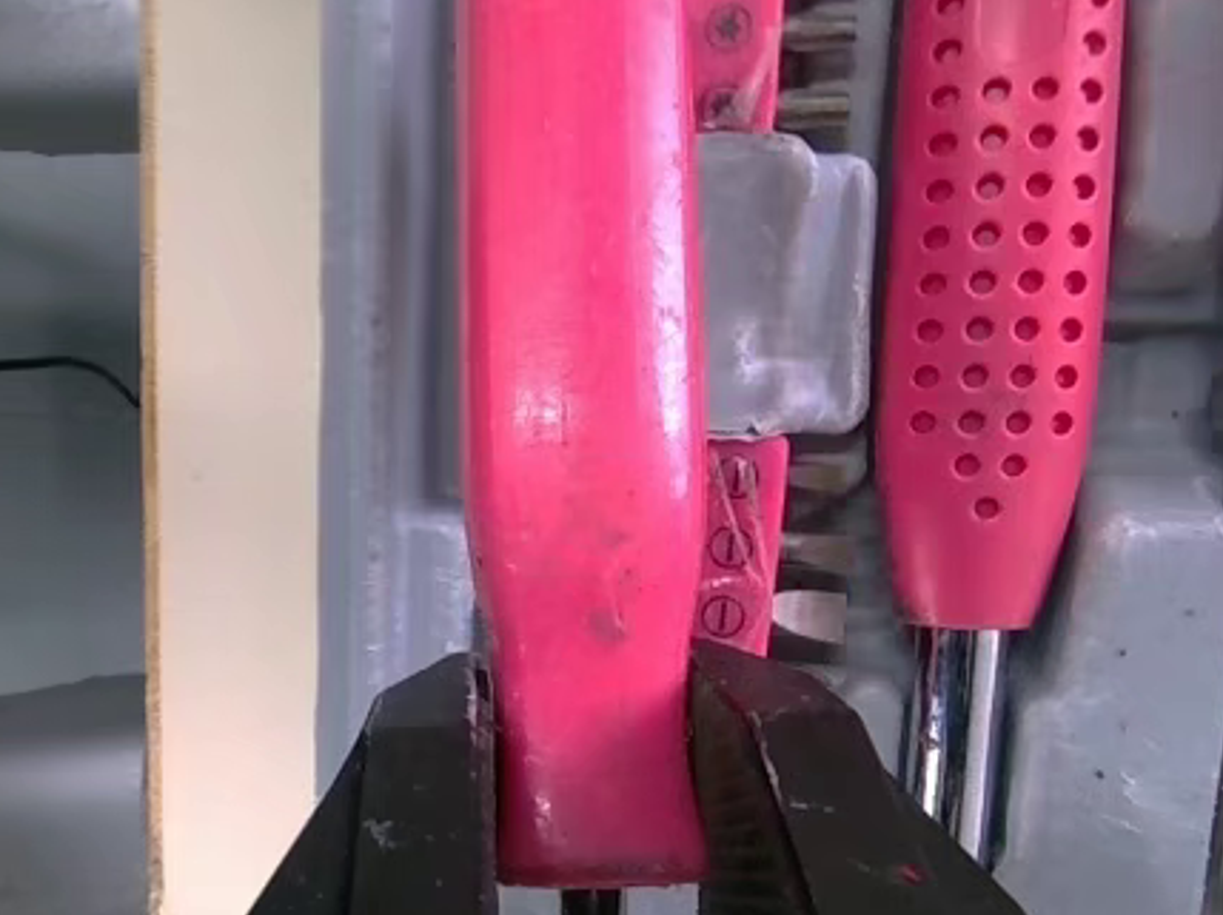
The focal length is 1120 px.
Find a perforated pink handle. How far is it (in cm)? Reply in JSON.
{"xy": [999, 249], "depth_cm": 11.1}
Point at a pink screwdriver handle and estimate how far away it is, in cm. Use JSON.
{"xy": [577, 391], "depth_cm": 8.5}
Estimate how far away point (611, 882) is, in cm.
8.6
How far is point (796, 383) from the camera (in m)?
0.120
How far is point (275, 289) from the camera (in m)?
0.141
